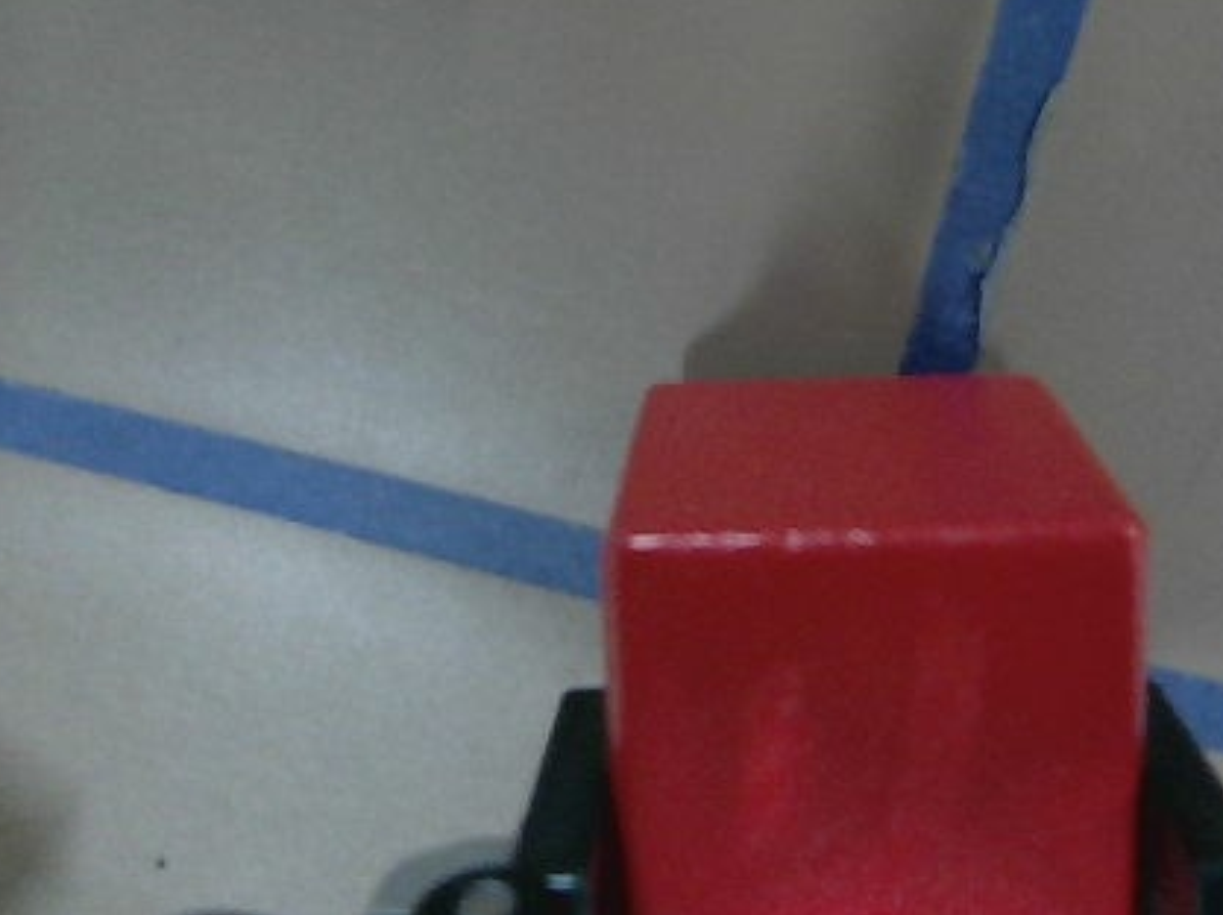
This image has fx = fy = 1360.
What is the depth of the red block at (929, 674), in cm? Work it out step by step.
Actual span ≈ 4.9 cm
Edge pixels: (611, 674), (1142, 674)
Apparent span = 1142 − 611 = 531 px
Depth = focal length × actual span ÷ apparent span = 1360 × 4.9 ÷ 531 = 12.5 cm
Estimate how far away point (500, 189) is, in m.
0.171
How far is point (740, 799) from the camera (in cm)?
12.8
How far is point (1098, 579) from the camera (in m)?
0.125
